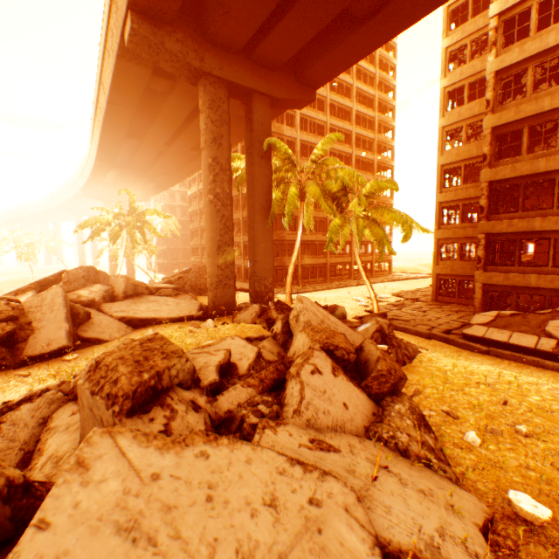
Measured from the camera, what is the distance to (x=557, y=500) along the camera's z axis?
14.2ft

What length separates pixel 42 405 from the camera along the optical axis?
562cm

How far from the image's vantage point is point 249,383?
5578 mm

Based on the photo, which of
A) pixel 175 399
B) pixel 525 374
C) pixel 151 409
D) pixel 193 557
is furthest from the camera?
pixel 525 374

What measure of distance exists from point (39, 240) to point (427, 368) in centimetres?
7478

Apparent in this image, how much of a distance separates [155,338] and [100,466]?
8.93 feet

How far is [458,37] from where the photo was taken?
2144cm

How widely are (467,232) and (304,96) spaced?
52.4 feet

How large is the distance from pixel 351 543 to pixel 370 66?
51563mm

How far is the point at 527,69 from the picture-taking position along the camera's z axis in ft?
48.5

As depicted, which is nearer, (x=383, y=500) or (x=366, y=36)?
(x=383, y=500)

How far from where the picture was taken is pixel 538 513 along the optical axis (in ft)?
12.8

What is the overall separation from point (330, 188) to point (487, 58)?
11650 mm

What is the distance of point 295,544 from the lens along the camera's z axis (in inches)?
89.6

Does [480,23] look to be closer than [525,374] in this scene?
No

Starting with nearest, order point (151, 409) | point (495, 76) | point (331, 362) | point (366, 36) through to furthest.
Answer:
point (151, 409), point (331, 362), point (366, 36), point (495, 76)

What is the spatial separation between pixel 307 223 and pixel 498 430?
1624 cm

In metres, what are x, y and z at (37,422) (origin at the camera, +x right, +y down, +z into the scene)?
(-4.64, 2.74, 5.37)

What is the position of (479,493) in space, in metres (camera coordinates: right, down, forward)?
(3.13, 3.34, 4.37)

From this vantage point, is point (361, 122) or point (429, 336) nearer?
point (429, 336)

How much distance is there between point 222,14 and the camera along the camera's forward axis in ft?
42.8

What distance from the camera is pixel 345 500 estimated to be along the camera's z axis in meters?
2.80

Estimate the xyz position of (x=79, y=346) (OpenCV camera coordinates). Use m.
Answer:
(-8.36, 2.80, 11.70)
